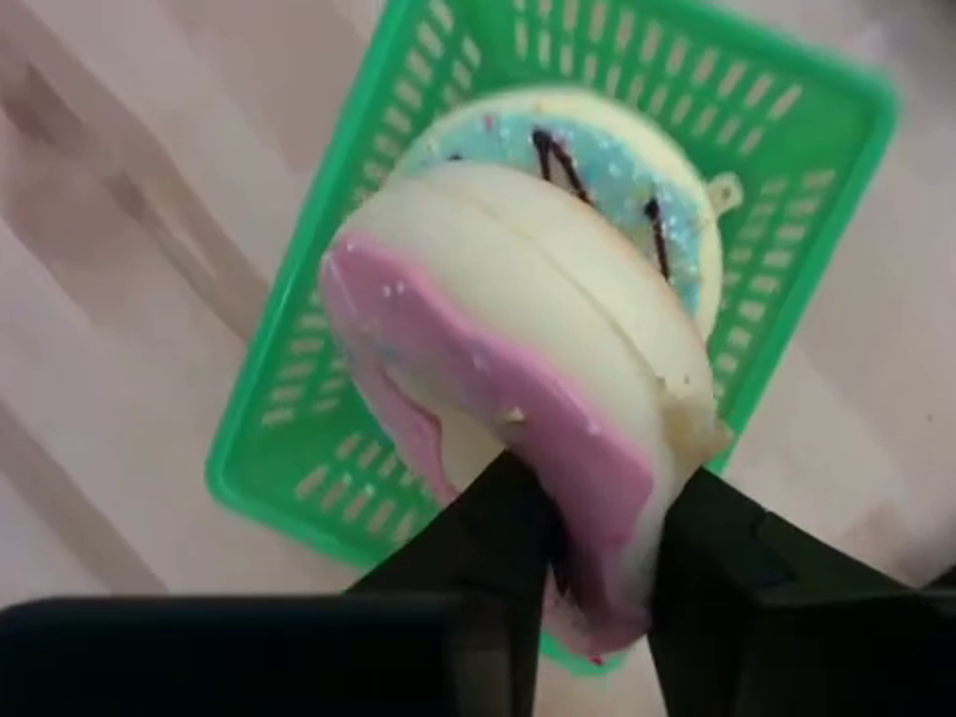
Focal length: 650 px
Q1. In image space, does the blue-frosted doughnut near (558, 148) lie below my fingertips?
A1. No.

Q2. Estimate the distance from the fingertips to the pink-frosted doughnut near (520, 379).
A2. Approximately 38mm.

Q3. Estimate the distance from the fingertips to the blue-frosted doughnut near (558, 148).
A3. Approximately 73mm.

